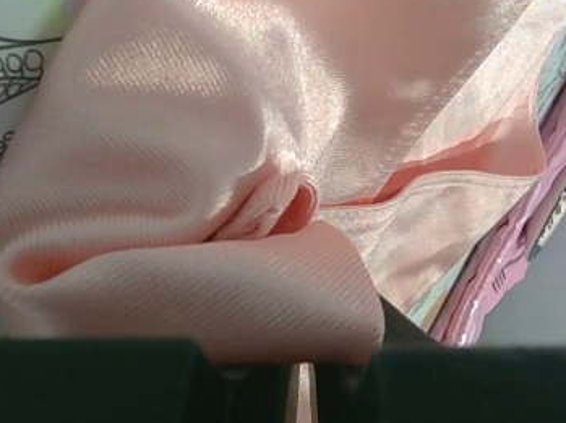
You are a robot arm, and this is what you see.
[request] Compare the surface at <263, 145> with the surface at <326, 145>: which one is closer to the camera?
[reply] surface at <263, 145>
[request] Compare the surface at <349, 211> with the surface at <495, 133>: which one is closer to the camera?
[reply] surface at <349, 211>
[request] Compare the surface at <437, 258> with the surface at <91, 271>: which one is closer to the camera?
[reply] surface at <91, 271>
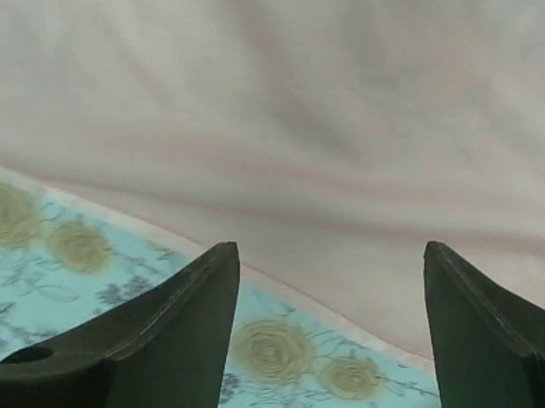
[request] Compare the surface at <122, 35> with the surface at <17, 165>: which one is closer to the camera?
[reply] surface at <122, 35>
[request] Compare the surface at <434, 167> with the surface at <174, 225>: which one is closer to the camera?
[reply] surface at <434, 167>
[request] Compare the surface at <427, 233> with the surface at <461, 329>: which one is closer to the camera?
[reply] surface at <461, 329>
